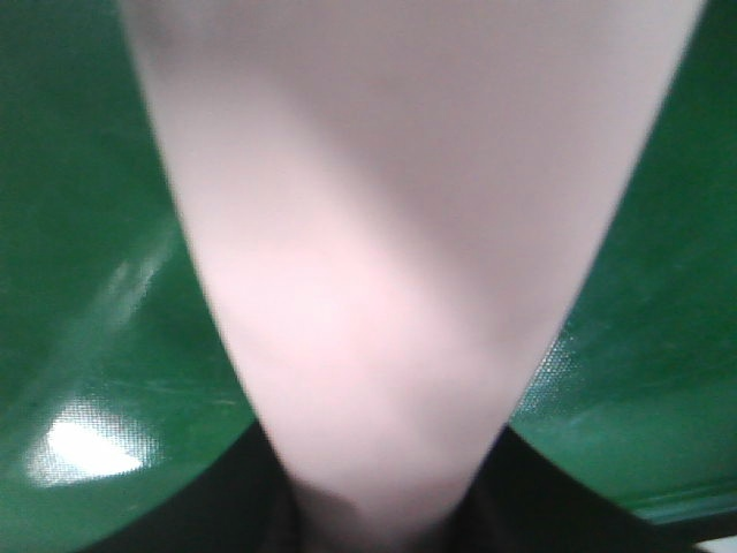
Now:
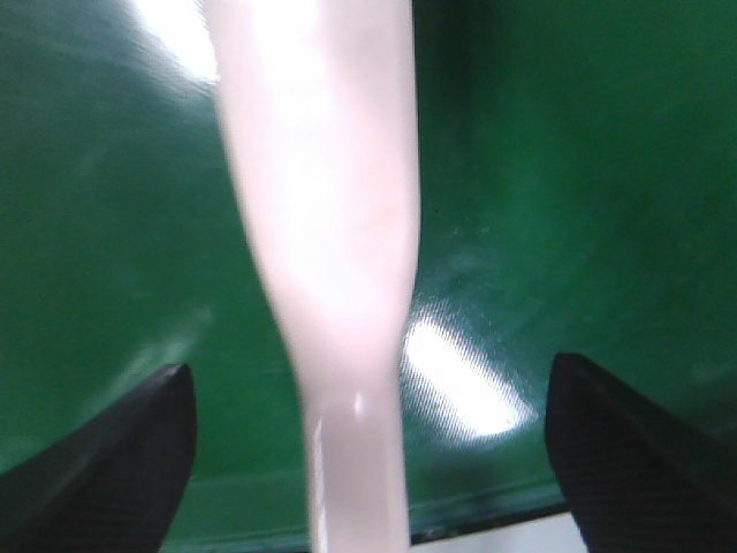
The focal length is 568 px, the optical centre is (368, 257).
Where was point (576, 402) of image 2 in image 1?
on the gripper
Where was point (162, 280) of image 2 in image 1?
[62, 284]
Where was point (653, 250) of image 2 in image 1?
out of view
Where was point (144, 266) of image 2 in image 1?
[32, 266]
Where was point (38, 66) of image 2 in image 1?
out of view
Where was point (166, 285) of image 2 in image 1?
[68, 290]
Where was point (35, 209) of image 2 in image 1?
out of view
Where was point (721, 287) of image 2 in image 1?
out of view
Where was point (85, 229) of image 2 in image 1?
out of view
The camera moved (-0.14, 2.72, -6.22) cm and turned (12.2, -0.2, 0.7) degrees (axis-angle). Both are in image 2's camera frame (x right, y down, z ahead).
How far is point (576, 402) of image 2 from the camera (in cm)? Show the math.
In image 1: it moves with the camera, so can't triangulate
Depth ≈ 9.8 cm
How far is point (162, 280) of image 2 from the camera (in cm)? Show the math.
In image 1: (62, 284)
Lens distortion: small
Without the rotation = (62, 284) rotated by (-12.2, 0.2, -0.7) degrees = (55, 412)
Shift in y = 412 - 280 = 132 px
Pixels from centre = 412 - 257 = 155 px
Depth = (focal length * move down - pixels from centre * move ahead) / shift = (568 * 2.72 - 155 * (-6.22)) / 132 = (1544.96 - (-964.1)) / 132 = 2509.06 / 132 = 19.0 cm
